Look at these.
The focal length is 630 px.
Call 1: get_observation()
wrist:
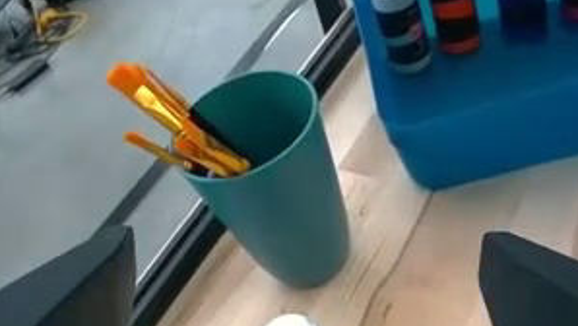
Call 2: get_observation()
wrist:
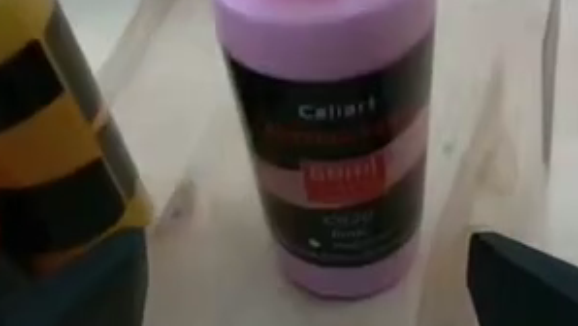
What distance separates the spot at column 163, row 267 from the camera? 14.6 cm
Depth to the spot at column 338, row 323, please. 13.2 cm
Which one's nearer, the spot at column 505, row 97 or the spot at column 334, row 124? the spot at column 334, row 124
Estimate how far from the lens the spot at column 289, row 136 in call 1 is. 38.3 cm
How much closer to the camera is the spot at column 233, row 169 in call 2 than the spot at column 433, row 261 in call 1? 22.3 cm
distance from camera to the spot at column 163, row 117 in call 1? 34.2 cm
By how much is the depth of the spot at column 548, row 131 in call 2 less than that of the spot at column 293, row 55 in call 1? 190.2 cm
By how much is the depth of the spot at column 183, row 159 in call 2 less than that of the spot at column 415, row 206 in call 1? 25.2 cm
